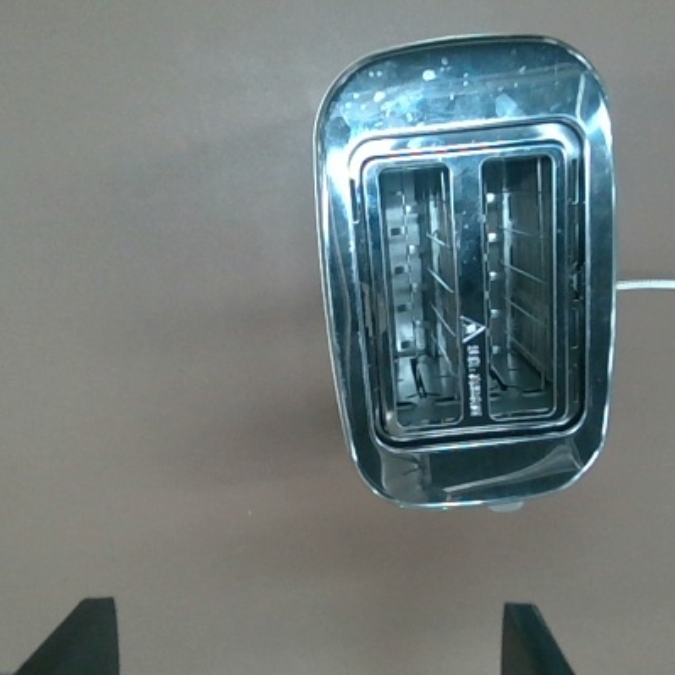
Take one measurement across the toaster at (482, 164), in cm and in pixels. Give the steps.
Real size: about 19.7 cm
Edge pixels: (406, 46), (612, 366)
Size in pixels = sqrt((612 - 406)^2 + (366 - 46)^2) = 381 px
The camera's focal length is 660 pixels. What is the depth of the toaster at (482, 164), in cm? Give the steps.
Distance from the camera = focal length * real size / size in pixels = 660 * 19.7 / 381 = 34.1 cm
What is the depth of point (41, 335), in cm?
53.5
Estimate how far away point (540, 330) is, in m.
0.380
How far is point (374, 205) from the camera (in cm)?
33.7
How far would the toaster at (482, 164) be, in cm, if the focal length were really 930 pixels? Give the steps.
Distance from the camera = focal length * real size / size in pixels = 930 * 19.7 / 381 = 48.1 cm
